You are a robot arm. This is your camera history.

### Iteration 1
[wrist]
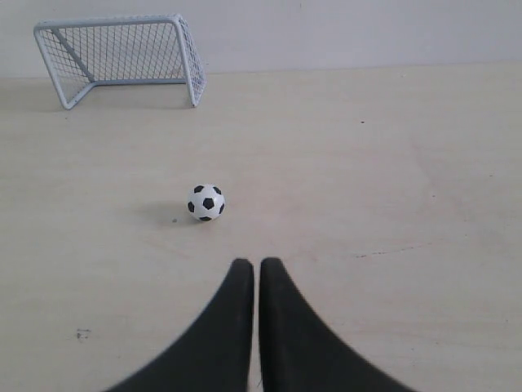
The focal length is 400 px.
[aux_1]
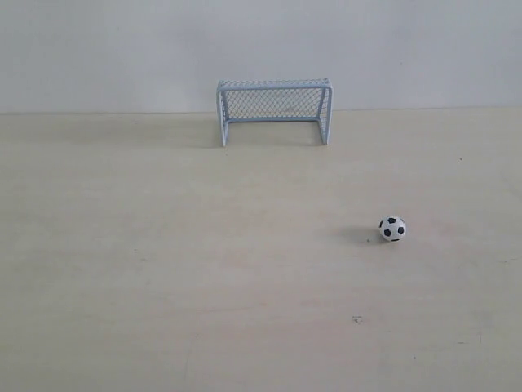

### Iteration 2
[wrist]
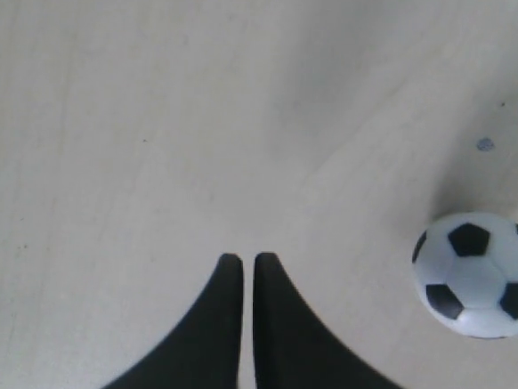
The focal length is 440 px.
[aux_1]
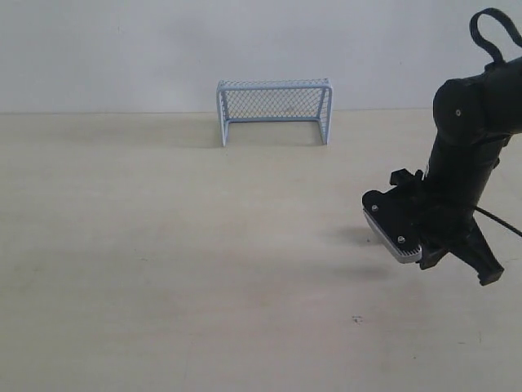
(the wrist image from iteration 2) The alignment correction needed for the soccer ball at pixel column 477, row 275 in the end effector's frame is 5.6 centimeters right and 0.8 centimeters up.
